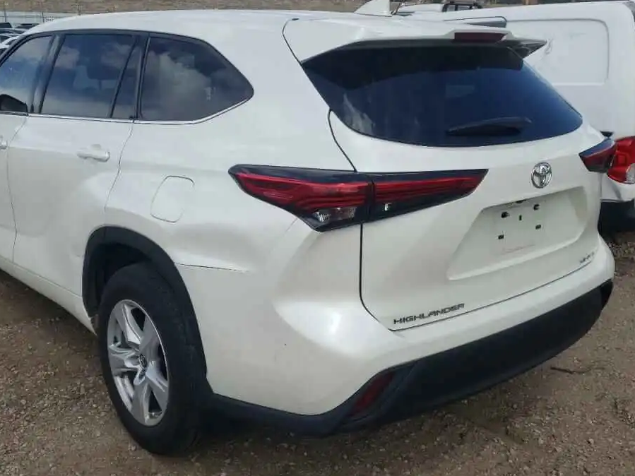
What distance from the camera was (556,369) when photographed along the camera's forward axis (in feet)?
12.3

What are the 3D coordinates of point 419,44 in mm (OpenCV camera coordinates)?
(368, -702, 2532)

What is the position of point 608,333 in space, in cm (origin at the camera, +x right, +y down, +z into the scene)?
(170, 56, 424)

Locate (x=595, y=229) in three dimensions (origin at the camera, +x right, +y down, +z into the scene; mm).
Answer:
(1180, -39, 3055)

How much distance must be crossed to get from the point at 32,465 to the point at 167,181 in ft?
4.29

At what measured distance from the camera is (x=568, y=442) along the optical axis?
310 centimetres

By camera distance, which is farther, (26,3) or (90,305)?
(26,3)

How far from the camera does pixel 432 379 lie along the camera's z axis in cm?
236

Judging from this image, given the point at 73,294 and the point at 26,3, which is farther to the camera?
the point at 26,3

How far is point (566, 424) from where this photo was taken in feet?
10.6

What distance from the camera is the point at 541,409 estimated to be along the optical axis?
3.35 m

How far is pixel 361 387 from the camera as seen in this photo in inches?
87.7

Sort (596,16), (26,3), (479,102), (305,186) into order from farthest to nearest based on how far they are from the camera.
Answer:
(26,3) → (596,16) → (479,102) → (305,186)

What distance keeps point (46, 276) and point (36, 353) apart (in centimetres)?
57

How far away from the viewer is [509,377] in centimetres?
264

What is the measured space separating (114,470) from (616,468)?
79.6 inches

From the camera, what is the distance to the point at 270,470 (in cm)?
284

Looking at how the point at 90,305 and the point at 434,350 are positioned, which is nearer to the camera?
the point at 434,350

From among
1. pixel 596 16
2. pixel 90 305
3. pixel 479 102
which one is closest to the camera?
pixel 479 102

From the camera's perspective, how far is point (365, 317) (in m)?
2.24

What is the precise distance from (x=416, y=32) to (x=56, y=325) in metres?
2.79

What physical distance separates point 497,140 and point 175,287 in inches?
49.7

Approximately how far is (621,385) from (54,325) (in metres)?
3.14
